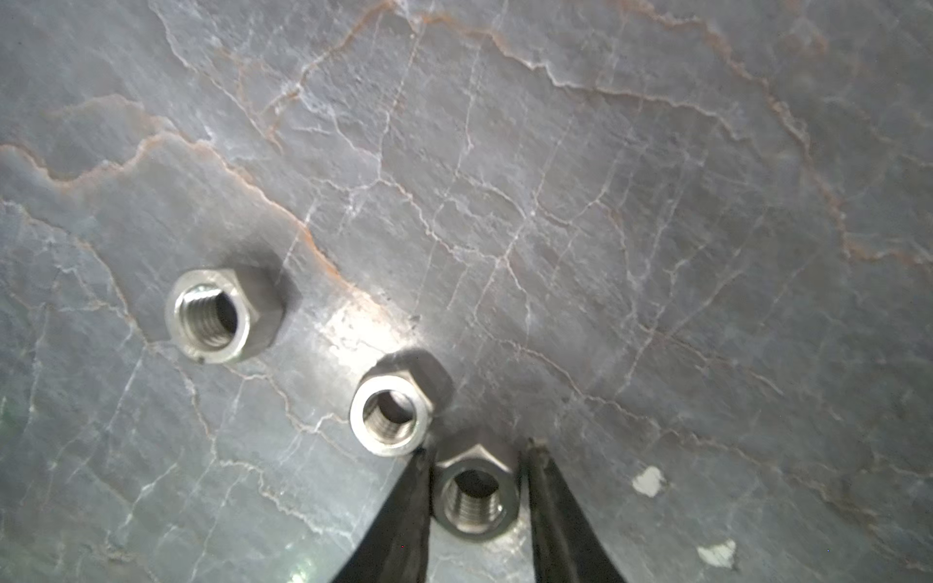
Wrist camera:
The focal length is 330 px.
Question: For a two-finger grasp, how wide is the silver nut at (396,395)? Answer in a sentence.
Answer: To grasp the silver nut at (396,395), the gripper must open about 2.2 centimetres.

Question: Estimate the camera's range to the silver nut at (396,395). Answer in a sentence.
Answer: The silver nut at (396,395) lies at roughly 9.5 centimetres from the camera.

